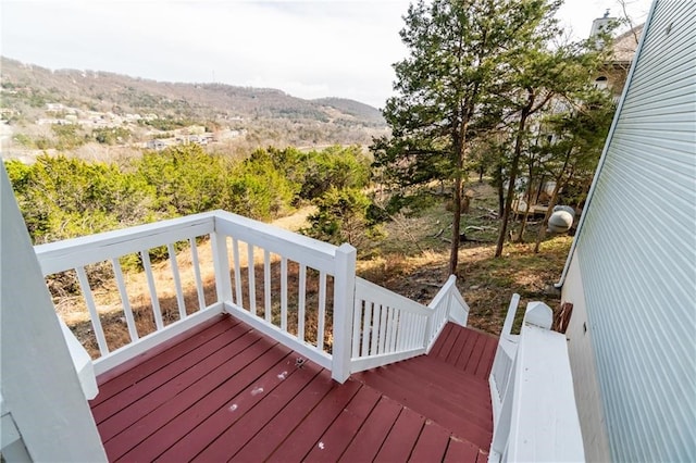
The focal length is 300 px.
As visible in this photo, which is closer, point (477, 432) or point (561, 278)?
point (477, 432)

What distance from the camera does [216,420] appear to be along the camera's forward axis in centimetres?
168

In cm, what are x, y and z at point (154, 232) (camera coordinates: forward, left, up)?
(197, 127, 0)

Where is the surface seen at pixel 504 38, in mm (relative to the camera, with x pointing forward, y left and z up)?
(6301, -3281, 4059)

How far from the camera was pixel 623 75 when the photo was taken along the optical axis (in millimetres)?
7852

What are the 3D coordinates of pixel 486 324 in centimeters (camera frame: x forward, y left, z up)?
(642, -297, -199)

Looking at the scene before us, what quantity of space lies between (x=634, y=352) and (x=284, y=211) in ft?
40.1

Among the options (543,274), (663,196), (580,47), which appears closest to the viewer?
(663,196)

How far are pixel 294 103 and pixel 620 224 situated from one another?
74.1ft

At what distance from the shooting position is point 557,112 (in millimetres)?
7953

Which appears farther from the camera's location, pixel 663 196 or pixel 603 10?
pixel 603 10

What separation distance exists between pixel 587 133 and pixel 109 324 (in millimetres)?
11273

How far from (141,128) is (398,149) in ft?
25.6

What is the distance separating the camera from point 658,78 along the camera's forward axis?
332 cm

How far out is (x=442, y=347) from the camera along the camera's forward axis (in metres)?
4.39

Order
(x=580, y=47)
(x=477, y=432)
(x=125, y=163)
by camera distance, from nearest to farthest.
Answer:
(x=477, y=432) → (x=580, y=47) → (x=125, y=163)

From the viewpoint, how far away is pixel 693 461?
116 centimetres

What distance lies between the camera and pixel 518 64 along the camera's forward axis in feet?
21.5

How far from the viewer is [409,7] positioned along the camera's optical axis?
256 inches

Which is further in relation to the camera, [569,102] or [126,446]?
[569,102]

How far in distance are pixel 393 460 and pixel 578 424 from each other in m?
1.05

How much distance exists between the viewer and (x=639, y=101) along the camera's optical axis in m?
3.96

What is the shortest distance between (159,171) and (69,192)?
295 centimetres
